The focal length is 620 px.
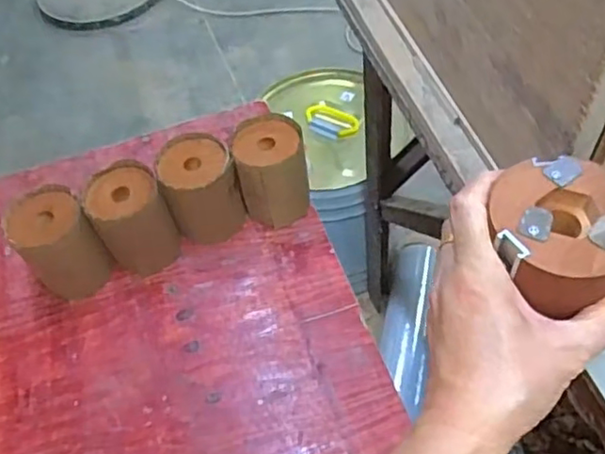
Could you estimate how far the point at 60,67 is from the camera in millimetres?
1454

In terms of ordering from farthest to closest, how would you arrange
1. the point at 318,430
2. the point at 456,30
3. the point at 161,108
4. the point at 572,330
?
the point at 161,108 > the point at 318,430 > the point at 456,30 > the point at 572,330

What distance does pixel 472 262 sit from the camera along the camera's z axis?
326 mm

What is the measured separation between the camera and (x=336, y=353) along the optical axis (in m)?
0.648

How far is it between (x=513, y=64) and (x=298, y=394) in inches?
15.27

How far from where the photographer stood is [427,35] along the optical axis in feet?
1.651

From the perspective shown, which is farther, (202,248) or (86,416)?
(202,248)

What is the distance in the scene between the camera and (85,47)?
1.483 meters

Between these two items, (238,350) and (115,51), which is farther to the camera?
(115,51)

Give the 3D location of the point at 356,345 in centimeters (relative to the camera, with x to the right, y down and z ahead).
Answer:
(5.6, 12.4, 65.0)

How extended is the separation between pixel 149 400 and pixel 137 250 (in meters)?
0.162

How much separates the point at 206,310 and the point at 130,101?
0.856m

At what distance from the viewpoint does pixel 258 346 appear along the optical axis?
662mm

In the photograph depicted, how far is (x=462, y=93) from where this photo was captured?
1.544ft

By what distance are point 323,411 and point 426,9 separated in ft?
1.267

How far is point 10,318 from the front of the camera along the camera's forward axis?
698 mm

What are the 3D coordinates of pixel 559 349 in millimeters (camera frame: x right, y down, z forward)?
(130, 62, 313)

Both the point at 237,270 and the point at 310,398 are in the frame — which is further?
the point at 237,270

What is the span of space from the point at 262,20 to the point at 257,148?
3.149 ft

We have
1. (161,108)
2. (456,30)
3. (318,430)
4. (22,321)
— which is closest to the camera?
(456,30)

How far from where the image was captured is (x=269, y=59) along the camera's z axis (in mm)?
1478

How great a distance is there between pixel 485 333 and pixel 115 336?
47.7 centimetres

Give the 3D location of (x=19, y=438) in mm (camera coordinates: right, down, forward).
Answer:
(-283, 211, 619)
